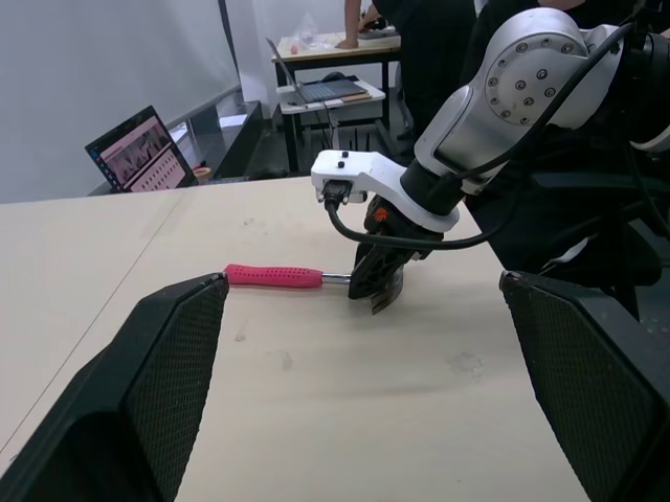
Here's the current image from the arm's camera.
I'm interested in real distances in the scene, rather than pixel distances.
dist the spot at pixel (519, 325) to the spot at pixel (357, 266)?
26.5 centimeters or so.
The spot at pixel (325, 402): less than 38 centimeters from camera? Return a boolean.
True
From where the camera stands, is the spot at pixel (357, 266) or the spot at pixel (517, 22) closer?
I'd say the spot at pixel (517, 22).
Depth check: which is nearer the camera, the spot at pixel (519, 325) or the spot at pixel (273, 259)?
Going with the spot at pixel (519, 325).
